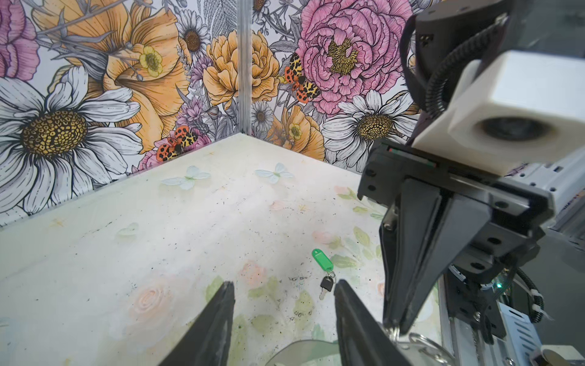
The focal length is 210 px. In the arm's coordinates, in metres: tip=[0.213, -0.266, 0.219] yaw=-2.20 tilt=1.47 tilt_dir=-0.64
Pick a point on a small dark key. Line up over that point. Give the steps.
Small dark key: at (326, 285)
Where the gripper would land: below the image
Offset right in the image ≈ 0.090 m
Offset up in the image ≈ 0.143 m
Image right, in the arm's axes = (cos(yaw), sin(yaw)) = (cos(-2.20), sin(-2.20)) = (-0.589, -0.808)
Image up, in the arm's axes = (-sin(yaw), cos(yaw)) = (0.808, -0.589)
Move = offset right * image right + offset up * image up = 0.090 * (-0.589, -0.808) + 0.143 * (0.808, -0.589) = (0.063, -0.157) m
New position = tip + move = (0.213, -0.266) + (0.063, -0.157) = (0.276, -0.423) m
Distance to move = sqrt(0.063^2 + (-0.157)^2) = 0.169 m
Lined up to begin with (within 0.02 m)? 0.169 >= 0.02, so no
